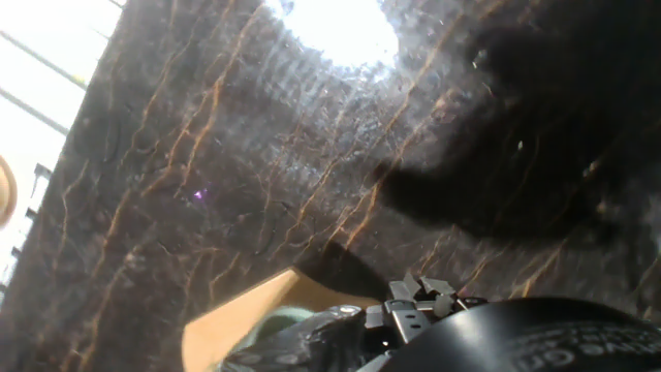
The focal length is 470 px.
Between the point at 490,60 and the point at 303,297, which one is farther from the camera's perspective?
the point at 303,297

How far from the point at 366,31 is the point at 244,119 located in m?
0.115

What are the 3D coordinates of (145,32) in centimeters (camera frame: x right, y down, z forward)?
(-14.6, -11.9, 35.6)

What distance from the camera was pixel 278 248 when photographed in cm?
39.8

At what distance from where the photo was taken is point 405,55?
0.339m

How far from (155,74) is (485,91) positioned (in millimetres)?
251

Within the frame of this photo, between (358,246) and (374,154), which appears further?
(358,246)

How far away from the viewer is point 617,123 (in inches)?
13.25

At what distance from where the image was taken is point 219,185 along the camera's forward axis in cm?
38.6

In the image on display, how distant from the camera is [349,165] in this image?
0.369 meters

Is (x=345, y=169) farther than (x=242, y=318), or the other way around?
(x=242, y=318)

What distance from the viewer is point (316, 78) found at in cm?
35.1

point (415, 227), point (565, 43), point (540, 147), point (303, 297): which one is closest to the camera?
point (565, 43)

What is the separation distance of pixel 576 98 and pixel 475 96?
0.070 meters

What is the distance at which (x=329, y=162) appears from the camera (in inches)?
14.57

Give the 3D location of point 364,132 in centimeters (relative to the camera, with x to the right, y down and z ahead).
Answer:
(2.0, -4.3, 36.0)

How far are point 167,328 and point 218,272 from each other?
81 millimetres

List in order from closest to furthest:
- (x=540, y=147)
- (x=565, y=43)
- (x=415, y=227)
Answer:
1. (x=565, y=43)
2. (x=540, y=147)
3. (x=415, y=227)

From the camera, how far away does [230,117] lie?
368mm

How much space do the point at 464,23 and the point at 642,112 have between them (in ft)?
0.465

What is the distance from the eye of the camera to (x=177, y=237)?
406mm

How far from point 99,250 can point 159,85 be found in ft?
0.534

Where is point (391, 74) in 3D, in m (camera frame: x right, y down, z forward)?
(0.040, -0.084, 0.345)
